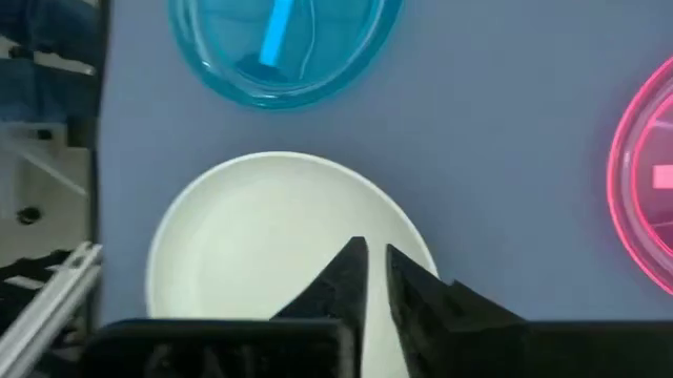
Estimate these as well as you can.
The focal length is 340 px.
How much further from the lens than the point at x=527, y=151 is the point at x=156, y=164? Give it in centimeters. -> 6.2 centimetres
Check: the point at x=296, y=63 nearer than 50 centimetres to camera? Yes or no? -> Yes
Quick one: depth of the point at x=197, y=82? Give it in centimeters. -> 24.2 centimetres
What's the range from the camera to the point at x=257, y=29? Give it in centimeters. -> 22.6 centimetres
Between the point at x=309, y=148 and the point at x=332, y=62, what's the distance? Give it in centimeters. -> 5.6 centimetres
